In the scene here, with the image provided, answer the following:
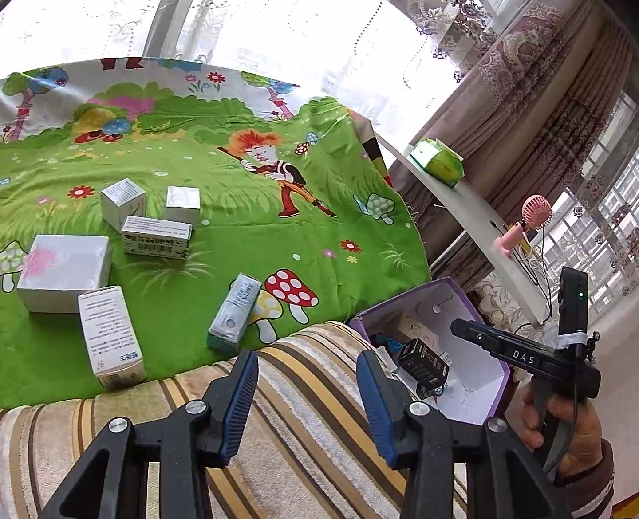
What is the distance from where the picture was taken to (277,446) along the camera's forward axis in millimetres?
121

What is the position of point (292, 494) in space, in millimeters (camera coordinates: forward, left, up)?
(97, 12, -115)

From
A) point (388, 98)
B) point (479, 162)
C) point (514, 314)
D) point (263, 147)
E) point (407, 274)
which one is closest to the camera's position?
point (407, 274)

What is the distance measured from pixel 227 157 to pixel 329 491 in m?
0.492

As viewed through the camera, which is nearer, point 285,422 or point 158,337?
point 285,422

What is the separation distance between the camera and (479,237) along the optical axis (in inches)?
21.00

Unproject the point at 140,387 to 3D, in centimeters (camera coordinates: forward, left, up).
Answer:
(14.3, 12.3, -8.6)

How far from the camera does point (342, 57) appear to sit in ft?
2.064

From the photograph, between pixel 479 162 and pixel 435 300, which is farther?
pixel 479 162

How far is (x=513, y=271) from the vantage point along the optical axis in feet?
1.752

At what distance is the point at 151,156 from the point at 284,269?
0.296 metres

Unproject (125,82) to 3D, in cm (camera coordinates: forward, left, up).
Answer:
(36.7, 38.5, 38.0)

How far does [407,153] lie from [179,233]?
2.223 ft

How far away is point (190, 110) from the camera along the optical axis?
1.514 ft

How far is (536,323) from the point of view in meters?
0.438

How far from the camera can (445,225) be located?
1296 mm

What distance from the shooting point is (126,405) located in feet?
0.389

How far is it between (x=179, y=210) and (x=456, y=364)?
0.574m

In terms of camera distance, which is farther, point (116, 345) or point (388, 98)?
point (388, 98)

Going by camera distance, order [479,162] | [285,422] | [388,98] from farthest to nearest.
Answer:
1. [479,162]
2. [388,98]
3. [285,422]

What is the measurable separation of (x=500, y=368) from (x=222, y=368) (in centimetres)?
51.3

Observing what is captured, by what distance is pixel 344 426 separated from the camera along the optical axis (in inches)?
5.74

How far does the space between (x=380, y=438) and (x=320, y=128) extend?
583mm
